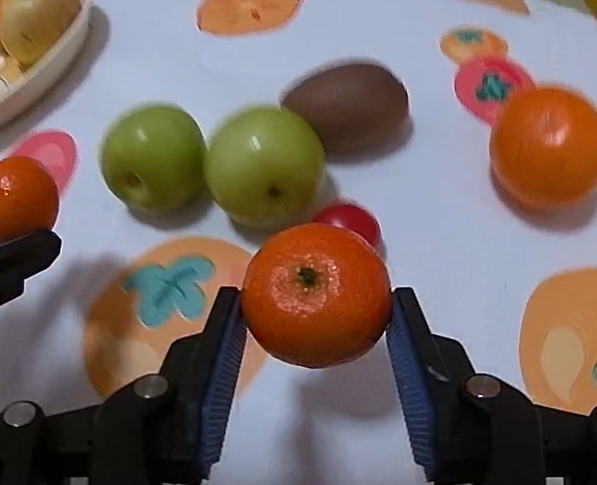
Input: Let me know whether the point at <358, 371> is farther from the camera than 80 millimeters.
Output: yes
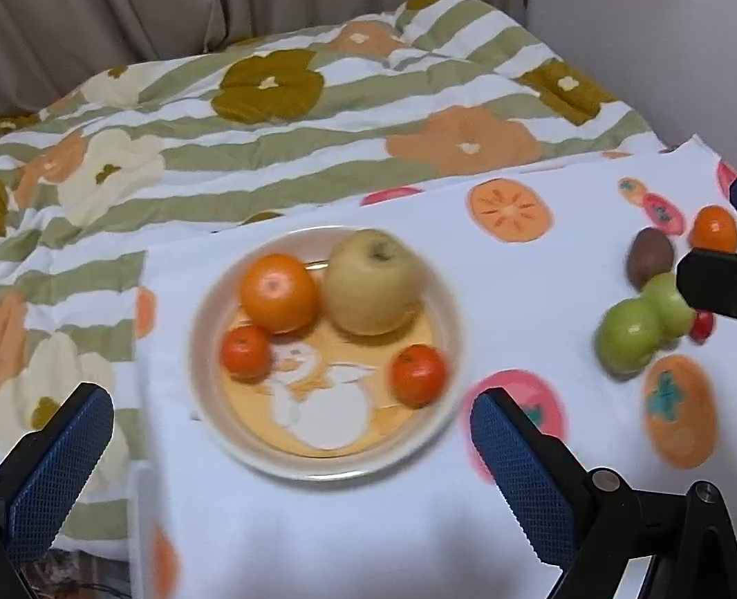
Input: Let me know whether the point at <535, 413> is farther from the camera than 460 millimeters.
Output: no
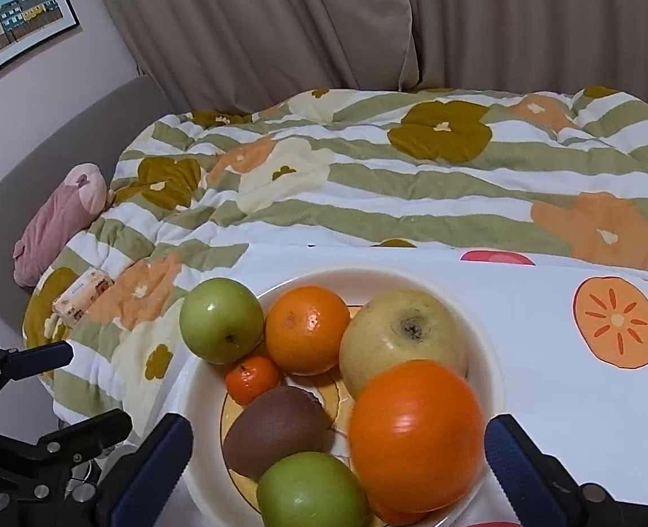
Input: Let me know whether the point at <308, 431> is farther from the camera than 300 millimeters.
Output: no
